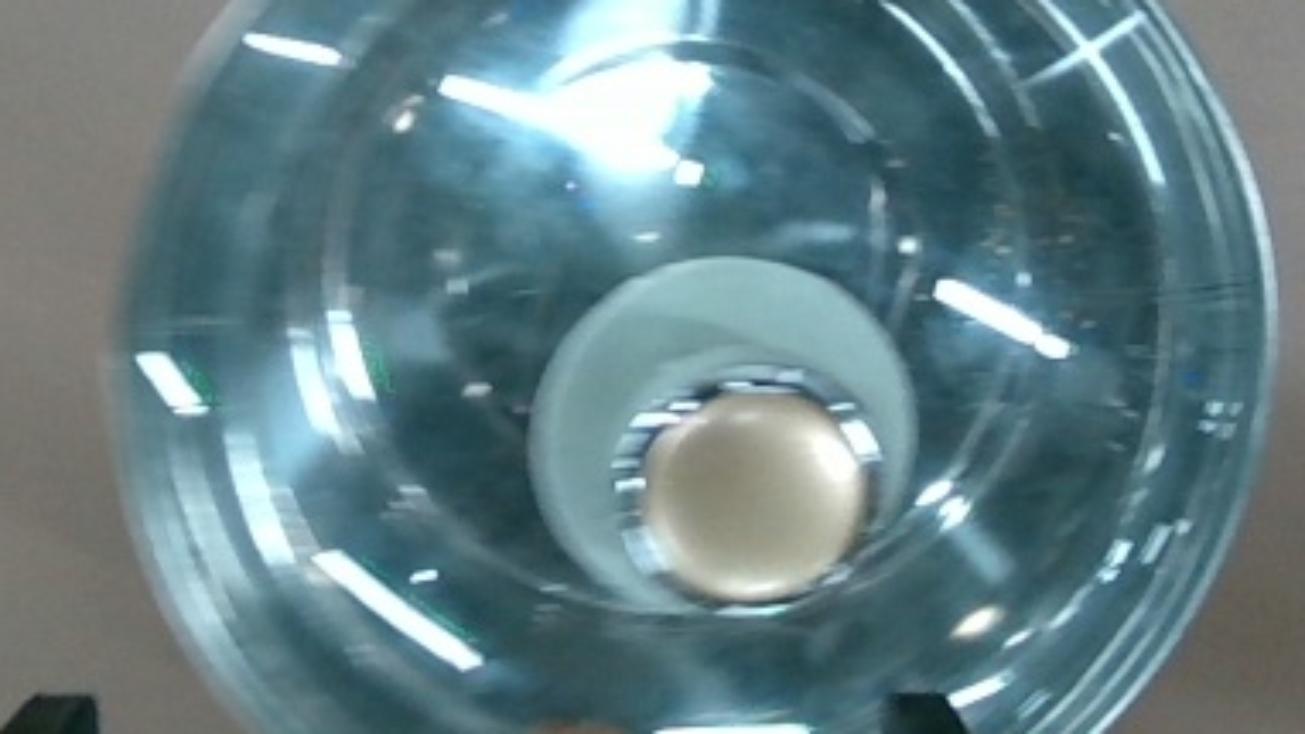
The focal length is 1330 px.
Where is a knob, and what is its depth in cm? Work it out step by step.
Pixel: (756, 493)
Opposite edges: (643, 498), (866, 498)
Size in pixels = 866 − 643 = 223 px
True size ≈ 3.6 cm
Depth = focal length × true size / size in pixels = 1330 × 3.6 / 223 = 21.5 cm
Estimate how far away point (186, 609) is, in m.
0.280
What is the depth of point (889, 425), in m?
0.229
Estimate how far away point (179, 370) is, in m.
0.280
